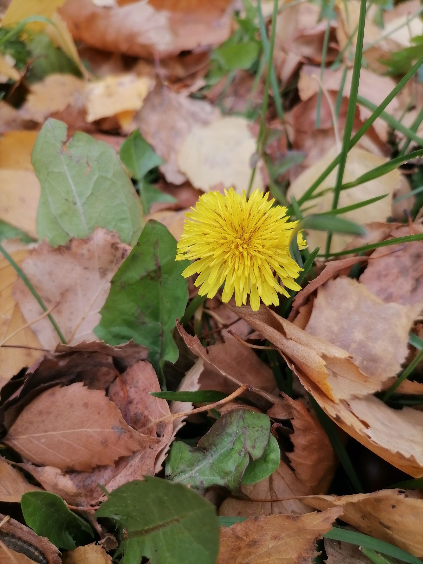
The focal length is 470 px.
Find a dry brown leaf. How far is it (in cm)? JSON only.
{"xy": [73, 430], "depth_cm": 14.0}
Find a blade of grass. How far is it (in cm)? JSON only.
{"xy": [336, 444], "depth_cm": 14.0}
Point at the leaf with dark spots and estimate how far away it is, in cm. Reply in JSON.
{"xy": [147, 296], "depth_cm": 15.5}
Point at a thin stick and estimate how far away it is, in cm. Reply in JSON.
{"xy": [250, 344], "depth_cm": 14.8}
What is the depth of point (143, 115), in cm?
21.4
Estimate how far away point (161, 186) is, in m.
0.207
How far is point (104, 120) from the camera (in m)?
0.214
